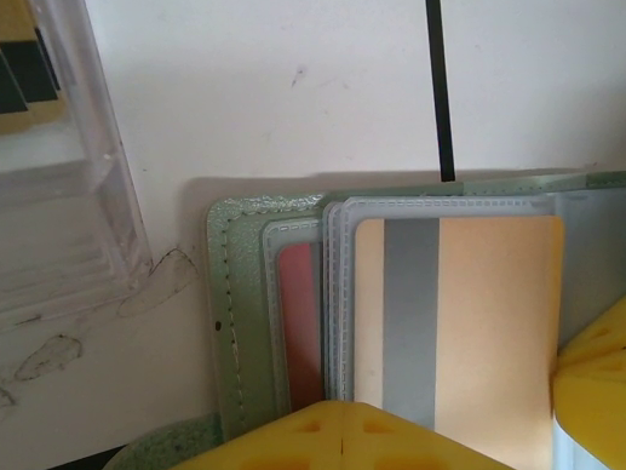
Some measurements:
The spot at (73,406) lies at roughly 8.2 cm from the camera.
The spot at (214,434) is at a depth of 9.2 cm.
The image puts the spot at (271,137) at a depth of 9.2 cm.
From the camera's viewpoint, the farther of the spot at (599,184) and the spot at (35,244) is the spot at (599,184).
The distance between the lens and the spot at (19,75) is 7.4 cm.
The distance from the camera to the spot at (304,280) is 9.2 cm.
